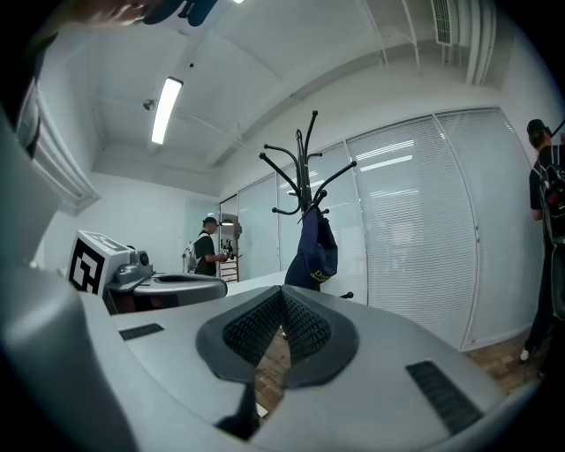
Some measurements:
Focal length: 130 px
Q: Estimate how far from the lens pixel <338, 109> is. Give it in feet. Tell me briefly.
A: 4.6 feet from the camera.
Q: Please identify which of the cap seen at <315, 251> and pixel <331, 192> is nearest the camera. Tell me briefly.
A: the cap seen at <315, 251>
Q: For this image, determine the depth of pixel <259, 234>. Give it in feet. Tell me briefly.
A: Around 7.3 feet.
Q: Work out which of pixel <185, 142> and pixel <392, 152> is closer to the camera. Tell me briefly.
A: Pretty sure it's pixel <392, 152>.
